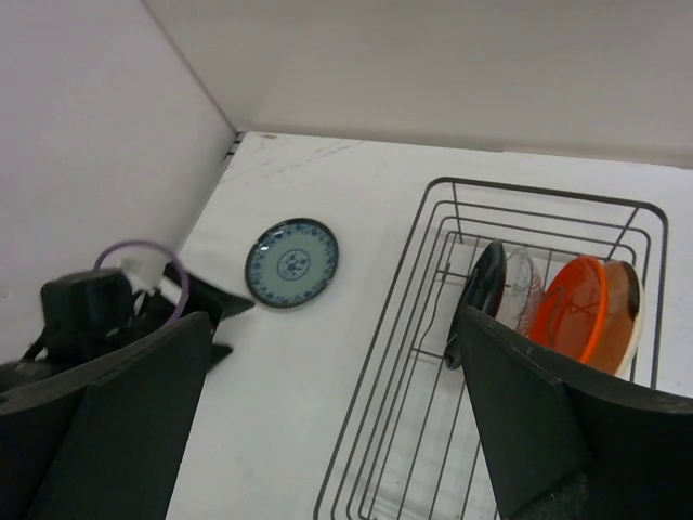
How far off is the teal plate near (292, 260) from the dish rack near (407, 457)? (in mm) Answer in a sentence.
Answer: The estimated distance from the teal plate near (292, 260) to the dish rack near (407, 457) is 316 millimeters.
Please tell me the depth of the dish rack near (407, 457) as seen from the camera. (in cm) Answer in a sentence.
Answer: In this image, the depth of the dish rack near (407, 457) is roughly 48.2 centimeters.
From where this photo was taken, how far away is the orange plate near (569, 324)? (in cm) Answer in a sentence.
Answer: In camera coordinates, the orange plate near (569, 324) has a depth of 42.5 centimeters.
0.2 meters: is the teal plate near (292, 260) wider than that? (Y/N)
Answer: N
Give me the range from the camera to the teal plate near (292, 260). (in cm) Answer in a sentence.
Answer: The camera is separated from the teal plate near (292, 260) by 64.7 centimeters.
